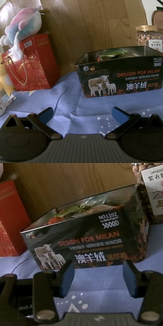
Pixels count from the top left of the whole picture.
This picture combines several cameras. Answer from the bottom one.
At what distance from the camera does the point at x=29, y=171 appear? I'd estimate 46.6 cm.
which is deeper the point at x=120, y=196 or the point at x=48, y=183 The point at x=48, y=183 is farther.
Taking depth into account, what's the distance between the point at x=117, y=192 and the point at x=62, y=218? That's roughly 11.8 cm.
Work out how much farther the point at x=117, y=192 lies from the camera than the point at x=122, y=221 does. Just about 10.8 cm.
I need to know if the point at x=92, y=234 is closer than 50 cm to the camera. Yes
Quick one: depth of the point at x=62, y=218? It's roughly 29.4 cm from the lens.
